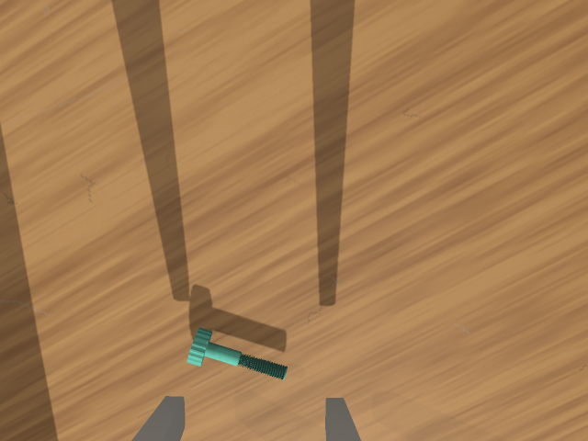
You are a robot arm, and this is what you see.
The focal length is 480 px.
> Between the bolt at column 230, row 356 and point column 262, row 186, how far is it? Reply in plain English.
Straight-line distance, point column 262, row 186 to the bolt at column 230, row 356: 1.8in.
> Compared with point column 278, row 410, is point column 431, row 71 closer to the camera?
yes
> how far is point column 156, row 357 from point column 41, row 255 in real life
Use a full sentence.
Between point column 41, row 255 and point column 156, row 357, the distance is 1.7in.
> please estimate depth for the bolt at column 230, row 356
Use a full sentence.
The bolt at column 230, row 356 sits 5.0in from the camera.
> Give me the range from the camera to point column 262, row 186. Use a full sentence.
Point column 262, row 186 sits 4.9in from the camera.
> What depth would a depth sensor at the camera report for point column 432, row 0? Use a full sentence.
Point column 432, row 0 lies at roughly 4.5in from the camera.
